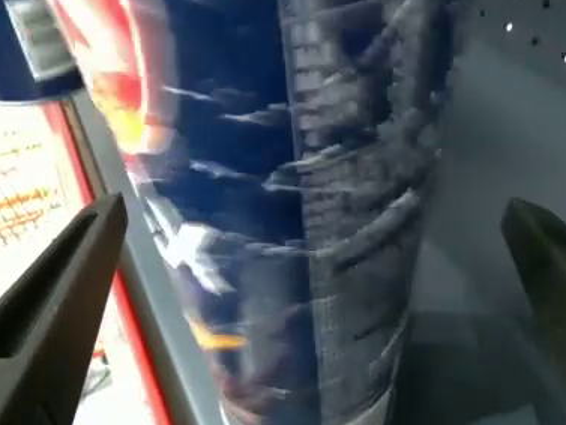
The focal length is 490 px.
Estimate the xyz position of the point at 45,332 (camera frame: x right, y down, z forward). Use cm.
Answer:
(-3.9, 2.0, 8.0)

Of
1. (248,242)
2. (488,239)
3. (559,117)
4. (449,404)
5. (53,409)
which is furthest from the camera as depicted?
(559,117)

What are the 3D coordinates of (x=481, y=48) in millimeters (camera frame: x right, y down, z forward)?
(148, -122, 373)

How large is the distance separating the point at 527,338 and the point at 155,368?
0.551 feet

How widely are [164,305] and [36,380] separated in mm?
166

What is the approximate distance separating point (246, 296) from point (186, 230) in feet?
0.073

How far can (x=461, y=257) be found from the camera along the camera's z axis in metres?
0.252

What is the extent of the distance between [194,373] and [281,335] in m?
0.108

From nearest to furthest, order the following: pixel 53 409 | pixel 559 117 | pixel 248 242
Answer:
pixel 53 409, pixel 248 242, pixel 559 117

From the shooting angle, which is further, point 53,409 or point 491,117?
point 491,117

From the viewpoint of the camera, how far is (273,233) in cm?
10.0

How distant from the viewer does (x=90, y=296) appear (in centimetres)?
10.1

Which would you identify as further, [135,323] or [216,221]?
[135,323]

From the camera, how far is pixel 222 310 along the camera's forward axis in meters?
0.119

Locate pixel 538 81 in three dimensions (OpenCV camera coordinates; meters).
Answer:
(0.173, -0.088, 0.337)

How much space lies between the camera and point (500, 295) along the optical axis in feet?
0.773

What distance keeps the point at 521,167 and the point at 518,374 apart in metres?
0.137

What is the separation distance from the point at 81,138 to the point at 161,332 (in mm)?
167

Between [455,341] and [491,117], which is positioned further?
[491,117]

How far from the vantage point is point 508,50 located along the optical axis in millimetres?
352

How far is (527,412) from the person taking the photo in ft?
0.648

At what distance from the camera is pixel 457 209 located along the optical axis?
0.906ft

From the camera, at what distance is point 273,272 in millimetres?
108
